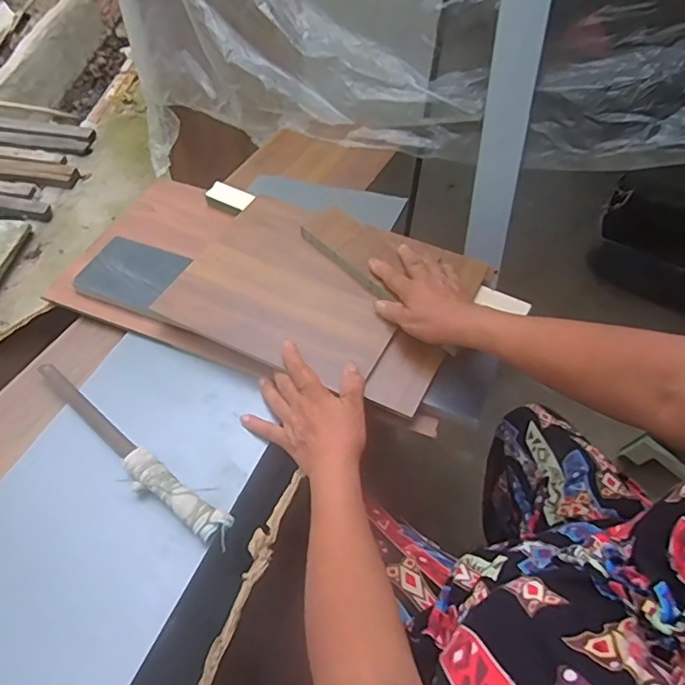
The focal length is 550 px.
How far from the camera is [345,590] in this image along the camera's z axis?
1.342ft

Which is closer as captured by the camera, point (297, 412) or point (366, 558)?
point (366, 558)

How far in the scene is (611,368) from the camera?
1.384ft

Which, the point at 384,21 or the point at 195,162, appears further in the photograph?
the point at 195,162

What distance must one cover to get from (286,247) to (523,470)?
0.411 metres

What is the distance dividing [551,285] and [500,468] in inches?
36.63

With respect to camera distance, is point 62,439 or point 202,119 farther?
point 202,119

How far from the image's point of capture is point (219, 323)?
0.638m

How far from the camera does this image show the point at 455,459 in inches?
47.02

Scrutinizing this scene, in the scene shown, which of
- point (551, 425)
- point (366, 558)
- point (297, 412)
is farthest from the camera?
point (551, 425)

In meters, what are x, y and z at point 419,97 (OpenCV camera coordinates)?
(0.123, -0.394, 0.891)

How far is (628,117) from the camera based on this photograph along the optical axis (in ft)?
2.660

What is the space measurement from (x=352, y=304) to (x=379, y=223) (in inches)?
9.48

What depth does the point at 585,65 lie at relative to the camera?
83.3 centimetres

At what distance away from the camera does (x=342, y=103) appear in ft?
3.058

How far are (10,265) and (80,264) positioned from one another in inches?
38.94

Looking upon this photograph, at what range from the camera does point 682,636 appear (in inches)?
8.92

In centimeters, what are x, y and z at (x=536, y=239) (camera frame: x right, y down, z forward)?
(53.9, -28.7, 153.9)

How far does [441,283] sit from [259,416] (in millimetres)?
248

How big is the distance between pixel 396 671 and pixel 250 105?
0.982m

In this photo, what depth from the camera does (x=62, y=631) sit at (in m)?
0.532

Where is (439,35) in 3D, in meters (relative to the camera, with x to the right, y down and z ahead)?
(0.150, -0.474, 0.857)

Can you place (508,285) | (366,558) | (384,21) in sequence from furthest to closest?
(508,285) > (384,21) > (366,558)
